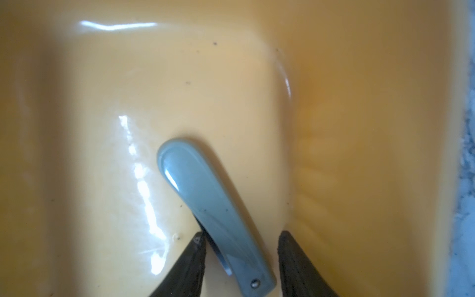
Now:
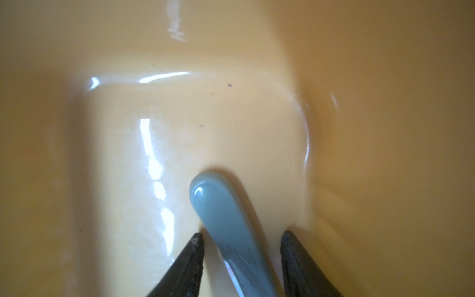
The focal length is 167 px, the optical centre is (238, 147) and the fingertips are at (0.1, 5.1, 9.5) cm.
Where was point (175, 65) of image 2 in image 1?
[159, 19]
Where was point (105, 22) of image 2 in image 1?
out of view
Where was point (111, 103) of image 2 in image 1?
[92, 56]
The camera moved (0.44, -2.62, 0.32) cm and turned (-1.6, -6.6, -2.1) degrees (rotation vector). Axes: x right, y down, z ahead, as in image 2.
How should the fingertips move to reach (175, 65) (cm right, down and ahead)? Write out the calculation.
Match in image 1: (159, 19)
Lens distortion: small
Corrected for the turn = (159, 19) rotated by (1.6, 6.6, 2.1) degrees = (185, 15)
Disparity in y = 15 − 65 = -50 px
Pixels from centre = 15 − 147 = -132 px
Depth = (focal length × move down − pixels from centre × move ahead) / disparity = (167 × (-2.62) − (-132) × 0.32) / (-50) = (-437.54 − (-42.24)) / (-50) = -395.3 / (-50) = 7.9 cm
Right of the camera ≈ -3.0 cm
Down from the camera ≈ -3.6 cm
From the fingertips = (right, down, depth) − fingertips = (-3.0, -3.6, 7.9) − (0.1, 5.1, 9.5) = (-3.1, -8.7, -1.6) cm
Would closing now pinch that exact spot? no
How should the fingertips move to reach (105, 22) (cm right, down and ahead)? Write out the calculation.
Match in image 1: out of view, so can't triangulate
Depth by eye ≈ 8.1 cm
Right of the camera ≈ -6.5 cm
Down from the camera ≈ -5.7 cm
From the fingertips = (right, down, depth) − fingertips = (-6.5, -5.7, 8.1) − (0.1, 5.1, 9.5) = (-6.6, -10.8, -1.4) cm
Would closing now pinch that exact spot? no
